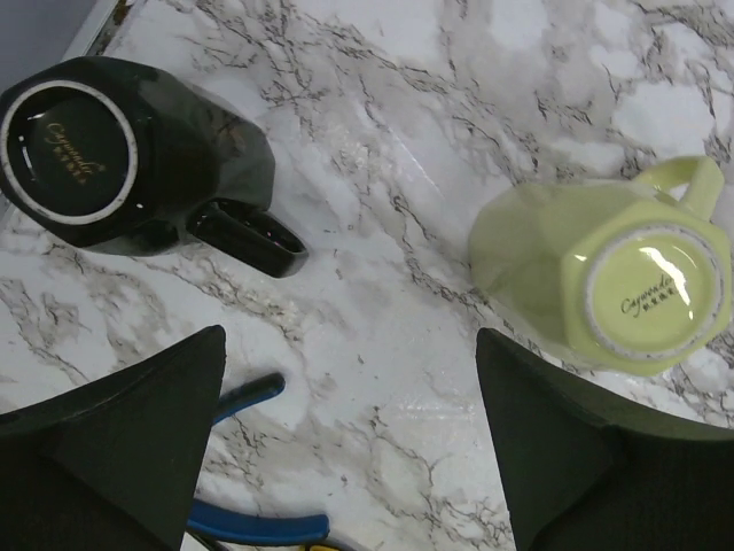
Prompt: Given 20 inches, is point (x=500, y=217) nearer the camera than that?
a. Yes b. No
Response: a.

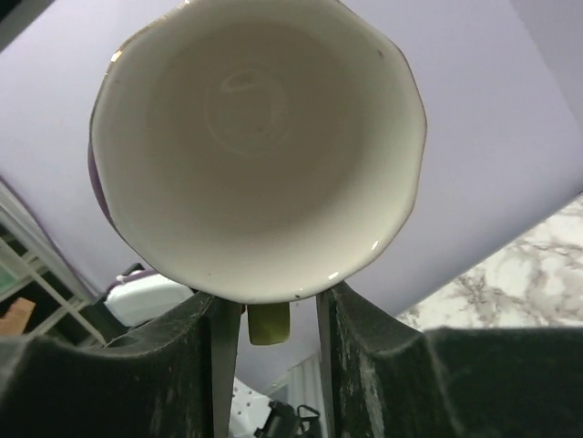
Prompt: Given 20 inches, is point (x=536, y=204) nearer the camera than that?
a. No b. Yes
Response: a.

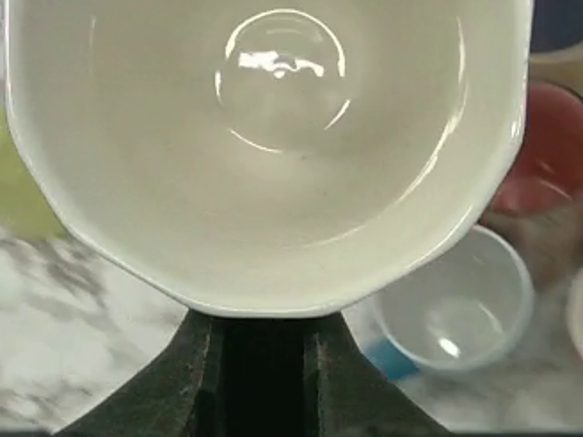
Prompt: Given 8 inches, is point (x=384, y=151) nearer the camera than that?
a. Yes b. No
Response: a.

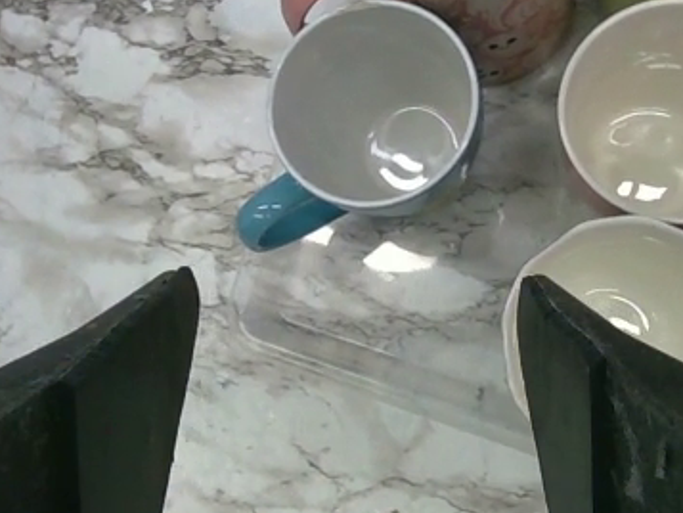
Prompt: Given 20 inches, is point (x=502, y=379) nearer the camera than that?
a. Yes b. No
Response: a.

